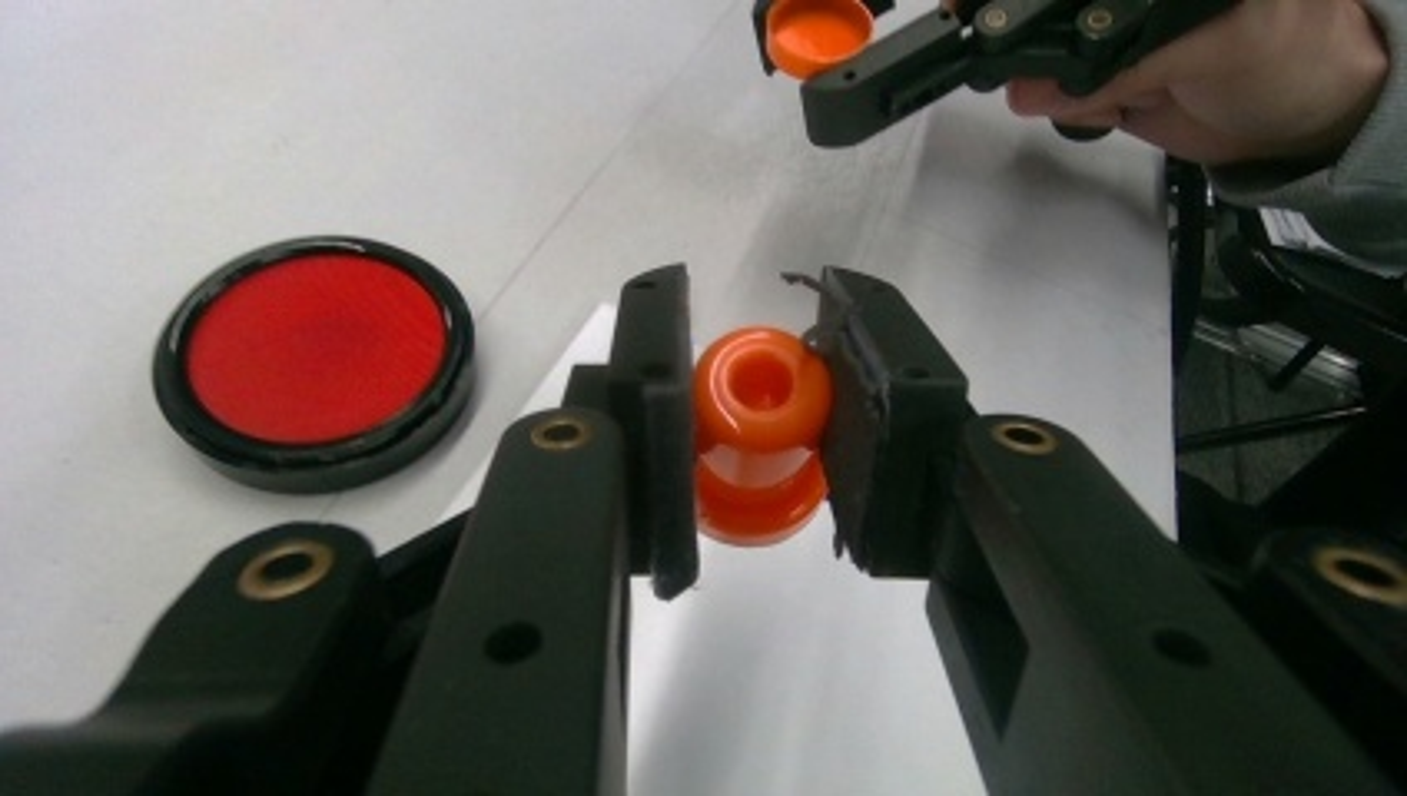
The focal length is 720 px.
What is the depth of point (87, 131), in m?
0.207
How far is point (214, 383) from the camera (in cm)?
15.8
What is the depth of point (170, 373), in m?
0.157
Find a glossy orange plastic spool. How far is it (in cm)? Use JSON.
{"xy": [758, 373], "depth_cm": 9.8}
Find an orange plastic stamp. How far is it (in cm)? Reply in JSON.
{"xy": [798, 48], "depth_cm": 18.0}
